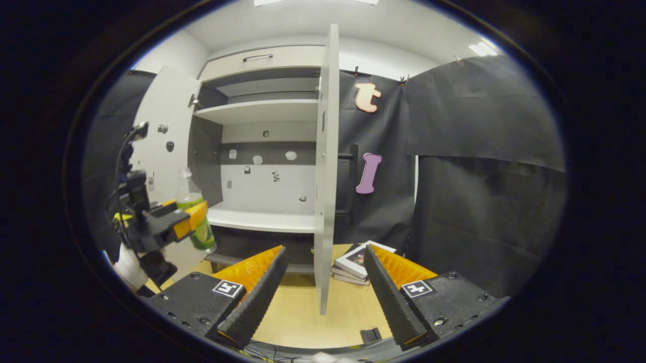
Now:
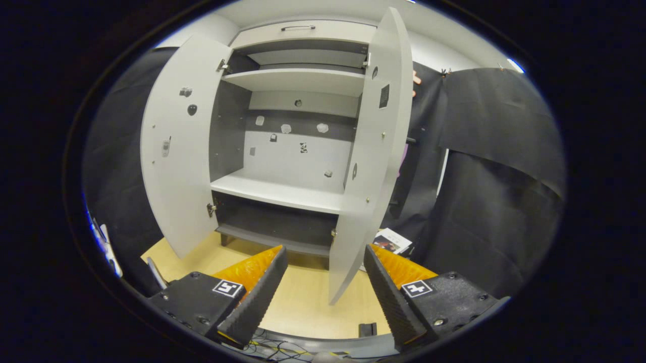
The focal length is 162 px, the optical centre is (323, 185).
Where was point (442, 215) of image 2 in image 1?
[423, 219]
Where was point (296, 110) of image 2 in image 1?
[265, 140]
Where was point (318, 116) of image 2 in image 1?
[285, 145]
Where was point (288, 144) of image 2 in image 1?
[261, 174]
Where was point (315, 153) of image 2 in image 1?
[287, 180]
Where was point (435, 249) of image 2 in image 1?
[424, 253]
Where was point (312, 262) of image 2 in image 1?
[300, 280]
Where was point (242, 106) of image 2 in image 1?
[215, 140]
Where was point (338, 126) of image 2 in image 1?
[305, 152]
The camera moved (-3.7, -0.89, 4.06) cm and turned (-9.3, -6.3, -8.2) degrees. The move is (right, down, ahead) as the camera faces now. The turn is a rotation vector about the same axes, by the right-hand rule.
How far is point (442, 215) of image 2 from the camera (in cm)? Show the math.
Match in image 1: (423, 219)
Lens distortion: too large to triangulate
Depth by eye ≈ 79.9 cm
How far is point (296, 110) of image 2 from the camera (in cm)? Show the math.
Match in image 1: (265, 140)
Lens distortion: too large to triangulate
Depth by eye ≈ 63.4 cm
